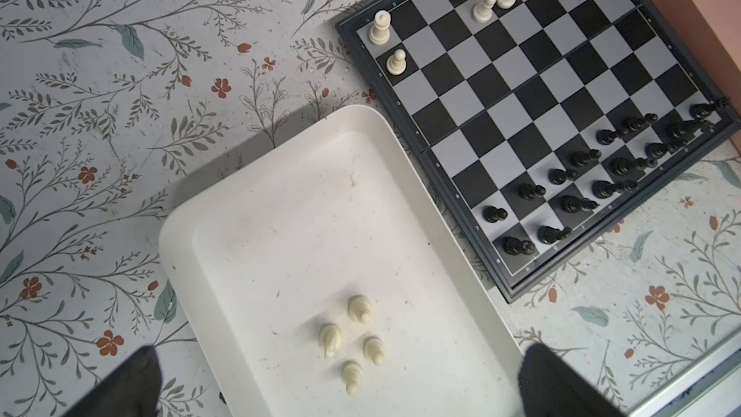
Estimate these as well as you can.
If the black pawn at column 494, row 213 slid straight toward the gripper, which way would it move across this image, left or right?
left
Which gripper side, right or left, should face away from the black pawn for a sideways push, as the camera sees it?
left
